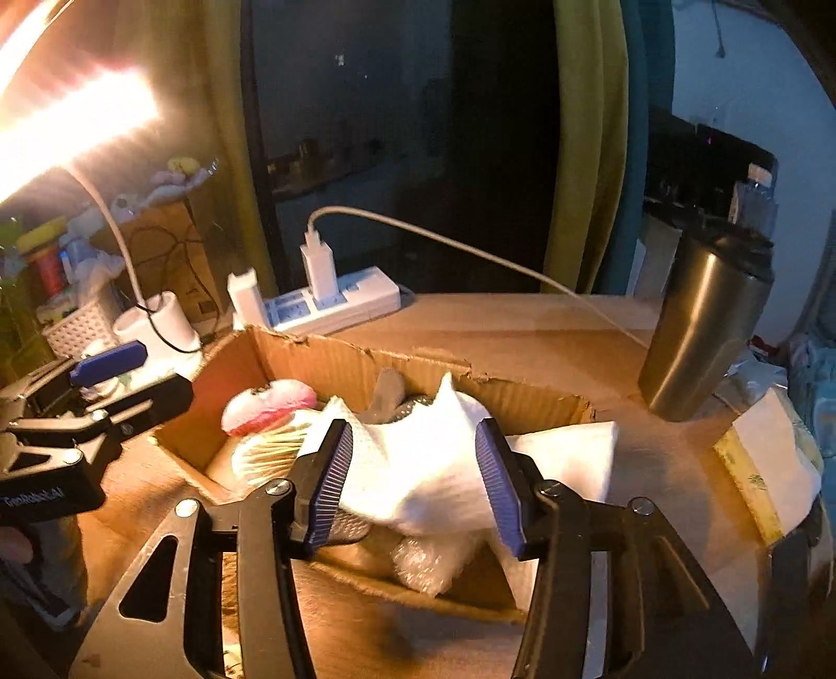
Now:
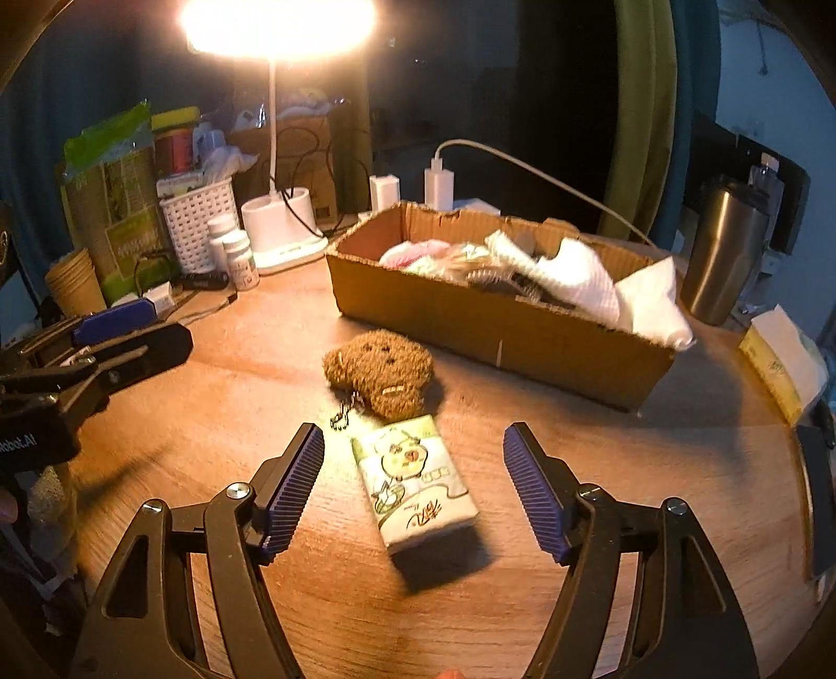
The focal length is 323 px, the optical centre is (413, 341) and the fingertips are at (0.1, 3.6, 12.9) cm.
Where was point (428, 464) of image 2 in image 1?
out of view
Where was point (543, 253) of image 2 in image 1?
[419, 393]
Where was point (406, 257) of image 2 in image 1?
[244, 419]
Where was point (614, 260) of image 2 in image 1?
[527, 399]
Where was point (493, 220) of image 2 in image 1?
[349, 350]
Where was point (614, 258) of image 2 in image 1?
[526, 397]
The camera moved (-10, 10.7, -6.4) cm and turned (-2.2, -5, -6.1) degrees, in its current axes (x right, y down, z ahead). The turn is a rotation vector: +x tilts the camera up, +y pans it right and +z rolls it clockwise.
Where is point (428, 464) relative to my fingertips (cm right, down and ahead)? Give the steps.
Match in image 1: out of view, so can't triangulate
Depth ≈ 15.0 cm
Right of the camera ≈ 0.7 cm
Down from the camera ≈ 6.0 cm
Offset = (right, down, depth) - fingertips = (0.7, 6.0, 15.0) - (0.1, 3.6, 12.9) = (0.6, 2.4, 2.1) cm
Would the fingertips close on that exact spot? no
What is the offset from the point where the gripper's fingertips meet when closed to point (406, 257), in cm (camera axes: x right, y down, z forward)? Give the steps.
Match in image 1: (244, 419)
Lens distortion: too large to triangulate
Depth ≈ 27.8 cm
Right of the camera ≈ -0.6 cm
Down from the camera ≈ -7.4 cm
Offset = (right, down, depth) - fingertips = (-0.6, -7.4, 27.8) - (0.1, 3.6, 12.9) = (-0.7, -11.0, 14.9) cm
Would the fingertips close on that exact spot? no
